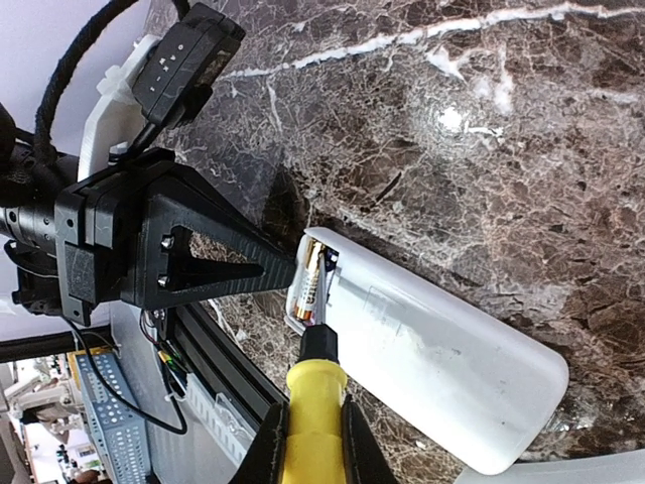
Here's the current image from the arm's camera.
distance camera to pixel (61, 461): 217.8 cm.
pixel (212, 308) depth estimate: 26.5 cm.
farther object (pixel (327, 41) | pixel (31, 115)): Pixel (31, 115).
estimated 3D distance, pixel (31, 115) to pixel (111, 376): 46.8 cm.
